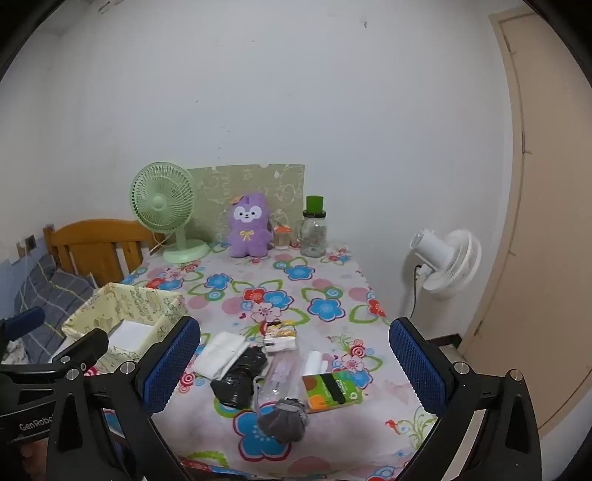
Prompt: If you numbered the green desk fan and the green lid from left to right, which would get number 1: the green desk fan or the green lid? Format: JSON
Response: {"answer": "the green desk fan"}

Prompt: If the image were rotated 180 degrees, which side would the green desk fan be on, left or right? Format: JSON
Response: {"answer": "right"}

